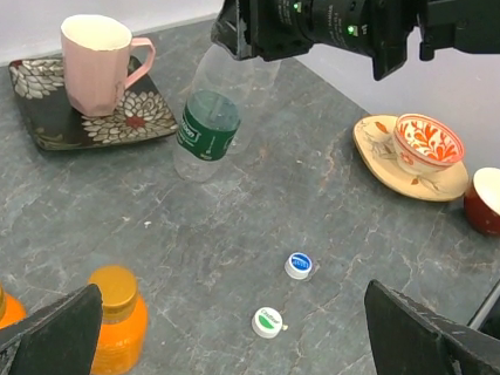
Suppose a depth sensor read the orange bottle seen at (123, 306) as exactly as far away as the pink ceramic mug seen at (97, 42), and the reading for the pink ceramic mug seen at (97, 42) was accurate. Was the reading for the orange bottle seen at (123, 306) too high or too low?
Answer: too high
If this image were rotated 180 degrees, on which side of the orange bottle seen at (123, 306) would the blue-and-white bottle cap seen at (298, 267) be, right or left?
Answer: left
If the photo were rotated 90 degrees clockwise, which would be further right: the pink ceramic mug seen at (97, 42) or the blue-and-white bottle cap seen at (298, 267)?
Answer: the pink ceramic mug
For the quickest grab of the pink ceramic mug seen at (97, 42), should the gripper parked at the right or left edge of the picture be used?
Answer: left
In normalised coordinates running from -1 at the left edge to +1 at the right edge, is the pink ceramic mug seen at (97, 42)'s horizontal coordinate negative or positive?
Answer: negative
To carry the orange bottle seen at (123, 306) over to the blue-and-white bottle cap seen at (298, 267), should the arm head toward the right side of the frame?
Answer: yes
